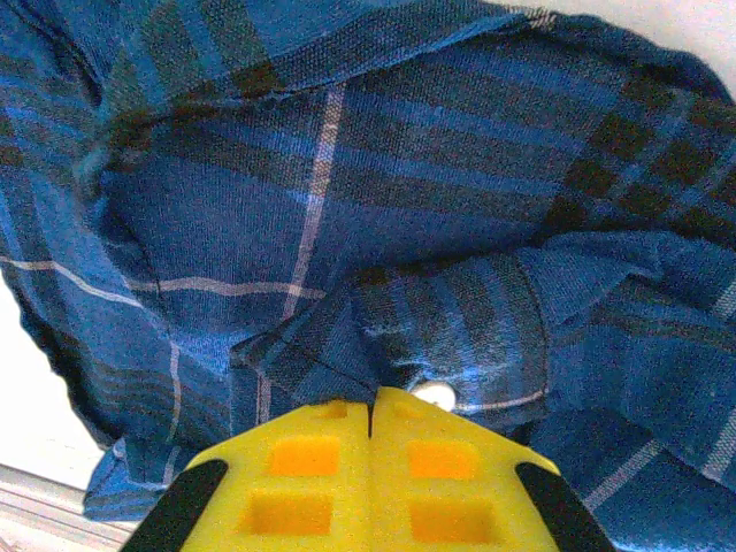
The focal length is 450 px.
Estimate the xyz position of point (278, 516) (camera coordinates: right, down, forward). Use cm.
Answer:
(-1.2, 3.3, 6.1)

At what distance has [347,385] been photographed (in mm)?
85

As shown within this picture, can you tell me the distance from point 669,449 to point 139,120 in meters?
0.107

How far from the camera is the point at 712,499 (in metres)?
0.083

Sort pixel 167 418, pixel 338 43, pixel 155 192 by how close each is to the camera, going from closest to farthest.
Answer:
pixel 338 43
pixel 155 192
pixel 167 418

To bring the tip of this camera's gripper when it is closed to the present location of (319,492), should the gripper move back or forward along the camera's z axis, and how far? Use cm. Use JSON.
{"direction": "back", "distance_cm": 3.7}

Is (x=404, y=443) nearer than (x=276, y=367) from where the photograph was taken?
Yes

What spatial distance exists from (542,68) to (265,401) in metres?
0.086

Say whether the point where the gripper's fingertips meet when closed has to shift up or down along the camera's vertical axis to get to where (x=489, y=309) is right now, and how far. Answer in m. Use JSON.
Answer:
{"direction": "up", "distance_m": 0.023}

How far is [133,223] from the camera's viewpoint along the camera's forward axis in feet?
0.306

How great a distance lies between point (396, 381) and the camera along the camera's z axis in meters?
0.089

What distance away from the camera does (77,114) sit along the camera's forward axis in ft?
0.347

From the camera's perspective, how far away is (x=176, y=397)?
0.173 meters

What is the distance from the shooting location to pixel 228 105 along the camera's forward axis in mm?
68

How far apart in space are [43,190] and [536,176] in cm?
12.9

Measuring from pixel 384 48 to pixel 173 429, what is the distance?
0.171 metres

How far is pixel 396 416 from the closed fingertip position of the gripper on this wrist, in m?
0.018

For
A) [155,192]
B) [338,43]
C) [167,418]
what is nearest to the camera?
[338,43]

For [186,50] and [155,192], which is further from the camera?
[155,192]

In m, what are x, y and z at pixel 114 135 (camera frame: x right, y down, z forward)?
(-0.039, -0.022, 0.069)

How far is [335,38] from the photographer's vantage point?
65 mm

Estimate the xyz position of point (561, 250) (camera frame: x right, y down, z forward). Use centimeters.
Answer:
(3.7, -0.5, 8.6)

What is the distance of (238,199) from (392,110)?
0.111 feet

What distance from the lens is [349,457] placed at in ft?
0.217

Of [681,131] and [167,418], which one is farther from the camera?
[167,418]

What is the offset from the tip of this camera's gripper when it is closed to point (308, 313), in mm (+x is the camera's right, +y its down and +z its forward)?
(-13, -21, 1)
